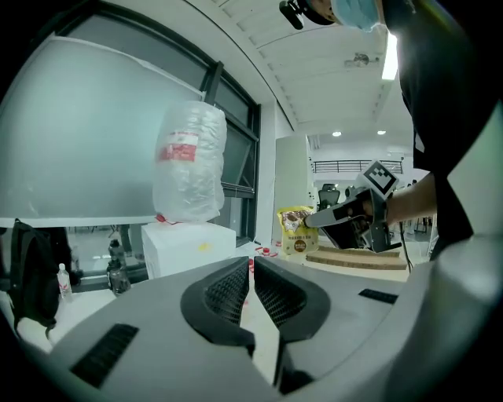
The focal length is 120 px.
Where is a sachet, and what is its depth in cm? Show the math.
Location: (296, 231)
Edges: (294, 206), (301, 252)
Size in the image = √((301 − 294)² + (252 − 206)²) = 47 px
Physical size ≈ 9.0 cm
Depth = focal length × physical size ÷ size in the image = 120 × 9.0 ÷ 47 = 23.0 cm
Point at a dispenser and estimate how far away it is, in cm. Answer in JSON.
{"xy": [185, 250], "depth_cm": 30.2}
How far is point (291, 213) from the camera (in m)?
0.224
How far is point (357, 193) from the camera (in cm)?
17.3
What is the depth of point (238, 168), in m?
1.653
